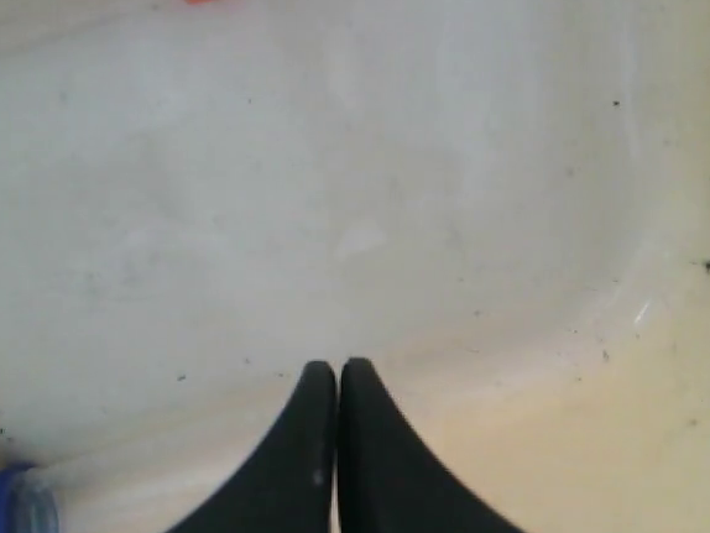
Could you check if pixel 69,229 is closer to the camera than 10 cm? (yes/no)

No

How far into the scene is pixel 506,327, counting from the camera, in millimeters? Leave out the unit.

160

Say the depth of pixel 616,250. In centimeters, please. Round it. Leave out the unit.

16

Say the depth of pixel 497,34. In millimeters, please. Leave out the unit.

131

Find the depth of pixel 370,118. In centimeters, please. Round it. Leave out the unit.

13

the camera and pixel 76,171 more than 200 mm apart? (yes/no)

No

